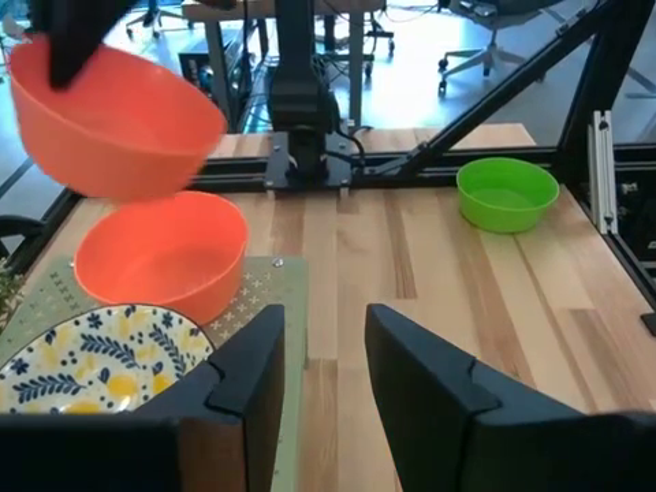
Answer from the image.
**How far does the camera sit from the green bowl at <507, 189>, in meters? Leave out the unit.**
0.604

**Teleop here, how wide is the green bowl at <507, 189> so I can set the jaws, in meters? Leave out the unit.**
0.115

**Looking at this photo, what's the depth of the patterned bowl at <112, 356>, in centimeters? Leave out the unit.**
25.3

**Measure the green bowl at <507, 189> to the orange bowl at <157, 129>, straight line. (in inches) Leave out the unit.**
19.6

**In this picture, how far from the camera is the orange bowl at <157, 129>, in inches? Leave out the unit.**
11.5

